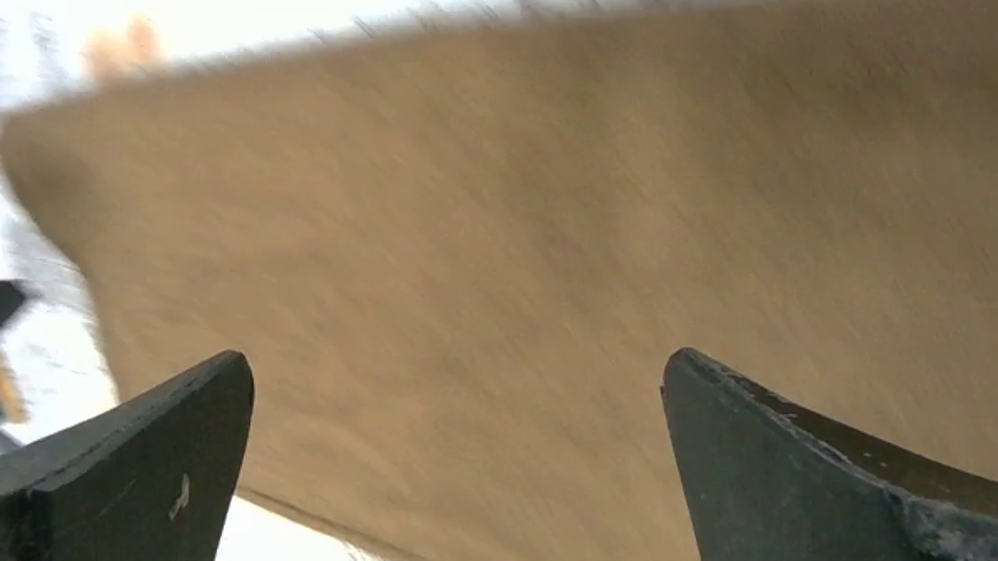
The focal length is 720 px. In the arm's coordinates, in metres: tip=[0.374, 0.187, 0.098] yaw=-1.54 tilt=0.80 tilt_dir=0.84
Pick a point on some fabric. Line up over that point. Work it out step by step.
Fabric: at (815, 189)
Going straight down, the gripper lands at: (643, 247)
Gap right in the image ≈ 0.045 m
Gap up in the image ≈ 0.025 m
Image right, in the arm's axes = (cos(yaw), sin(yaw)) = (cos(-1.54), sin(-1.54)) = (0.031, -1.000)
Image up, in the arm's axes = (-sin(yaw), cos(yaw)) = (1.000, 0.031)
Move = gap right × image right + gap up × image up = 0.045 × (0.031, -1.000) + 0.025 × (1.000, 0.031) = (0.026, -0.044) m
Goal = tip + move = (0.374, 0.187) + (0.026, -0.044) = (0.400, 0.143) m
Distance to move = √(0.026² + (-0.044)²) = 0.051 m
Already lined up (within 0.02 m)? 0.051 ≥ 0.02, so no
